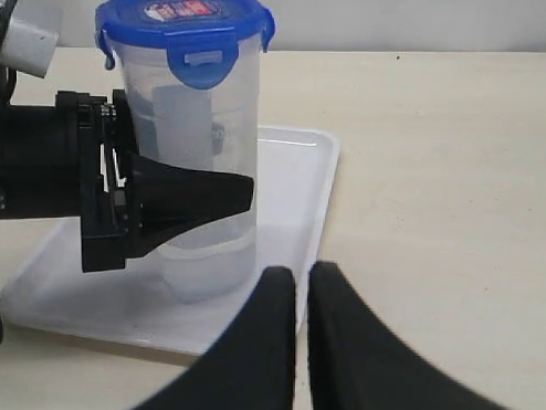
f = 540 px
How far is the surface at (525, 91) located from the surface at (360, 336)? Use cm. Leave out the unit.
60.2
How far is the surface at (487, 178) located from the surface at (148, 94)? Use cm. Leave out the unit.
32.7
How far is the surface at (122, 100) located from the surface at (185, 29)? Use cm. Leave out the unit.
6.9
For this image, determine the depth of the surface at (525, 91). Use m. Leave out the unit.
0.603
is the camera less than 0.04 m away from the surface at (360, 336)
No
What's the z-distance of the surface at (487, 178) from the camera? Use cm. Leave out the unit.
47.2
